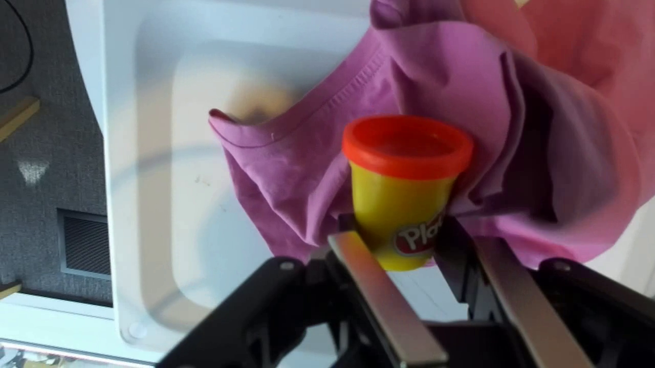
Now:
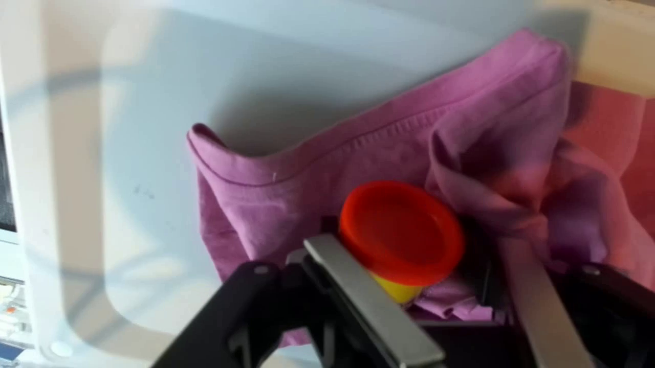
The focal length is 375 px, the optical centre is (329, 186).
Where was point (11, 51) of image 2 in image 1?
[112, 80]
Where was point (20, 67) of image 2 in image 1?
[117, 91]
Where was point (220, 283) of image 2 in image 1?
[264, 256]
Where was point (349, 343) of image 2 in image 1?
on the gripper
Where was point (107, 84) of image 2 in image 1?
[175, 98]
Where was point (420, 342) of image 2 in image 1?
on the gripper
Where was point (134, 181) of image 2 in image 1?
[195, 172]
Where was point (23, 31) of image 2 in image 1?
[121, 66]
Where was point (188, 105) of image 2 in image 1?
[233, 107]
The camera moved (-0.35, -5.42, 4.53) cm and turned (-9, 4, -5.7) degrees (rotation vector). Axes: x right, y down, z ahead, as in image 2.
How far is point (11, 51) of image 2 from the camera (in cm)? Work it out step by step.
In image 1: (112, 80)
Lens distortion: small
Without the rotation = (112, 80) rotated by (9, -4, 5.7) degrees = (76, -19)
Disparity in y = -19 - 51 = -70 px
Pixels from centre = -19 - 186 = -205 px
Depth = (focal length × move down - pixels from centre × move ahead) / disparity = (375 × (-5.42) - (-205) × 4.53) / (-70) = (-2032.5 - (-928.65)) / (-70) = -1103.85 / (-70) = 15.8 cm
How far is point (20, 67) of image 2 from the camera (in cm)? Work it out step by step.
In image 1: (117, 91)
Lens distortion: small
Without the rotation = (117, 91) rotated by (9, -4, 5.7) degrees = (81, -6)
Disparity in y = -6 - 67 = -73 px
Pixels from centre = -6 - 186 = -192 px
Depth = (focal length × move down - pixels from centre × move ahead) / disparity = (375 × (-5.42) - (-192) × 4.53) / (-73) = (-2032.5 - (-869.76)) / (-73) = -1162.74 / (-73) = 15.9 cm
